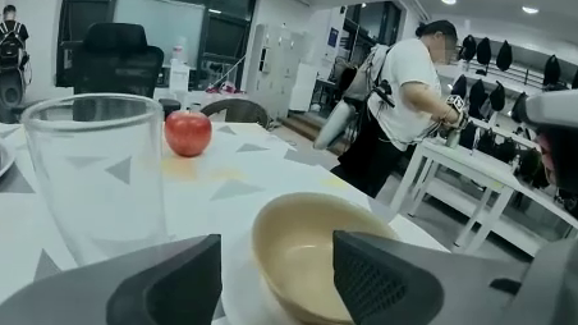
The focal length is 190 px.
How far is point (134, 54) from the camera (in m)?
0.839
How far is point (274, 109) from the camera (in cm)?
392.8
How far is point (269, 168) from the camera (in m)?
0.328
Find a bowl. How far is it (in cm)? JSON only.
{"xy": [311, 294], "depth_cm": 12.8}
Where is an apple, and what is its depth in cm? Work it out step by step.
Pixel: (186, 128)
Edge pixels: (188, 111), (188, 156)
Span in the image = 156 − 111 = 45 px
Real span ≈ 7.2 cm
Distance from the camera = focal length × real span ÷ span in the image = 190 × 7.2 ÷ 45 = 30.4 cm
